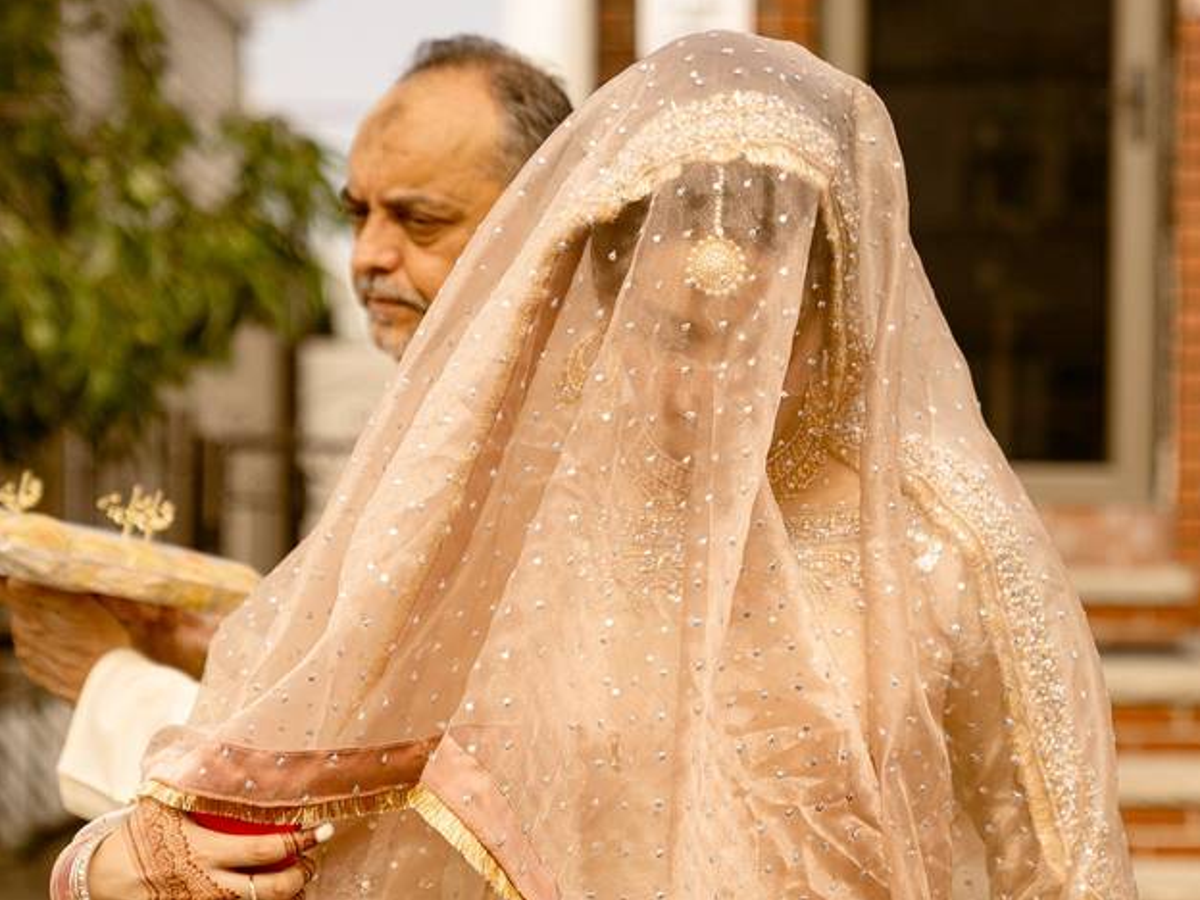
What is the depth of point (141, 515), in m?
2.287
